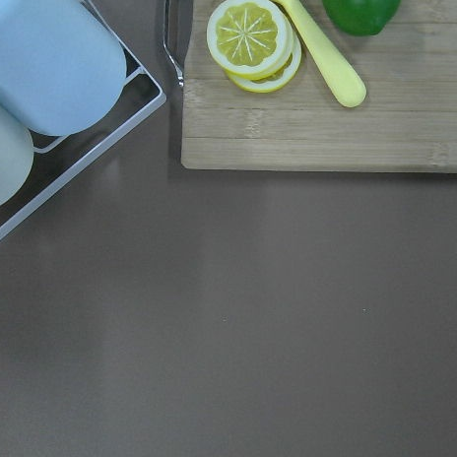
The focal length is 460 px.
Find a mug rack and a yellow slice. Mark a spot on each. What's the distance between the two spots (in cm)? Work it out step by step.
Mug rack: pixel (61, 157), depth ≈ 35.1 cm
Yellow slice: pixel (250, 32), depth ≈ 32.5 cm
Difference across the image ≈ 16.8 cm
Depth difference = 35.1 - 32.5 = 2.6 cm
Total distance = √(difference across the image² + depth difference²) = √(16.8² + 2.6²) = 17.0 cm
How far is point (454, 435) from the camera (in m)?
0.326
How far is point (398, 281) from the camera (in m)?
0.337
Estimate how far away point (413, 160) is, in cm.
33.0
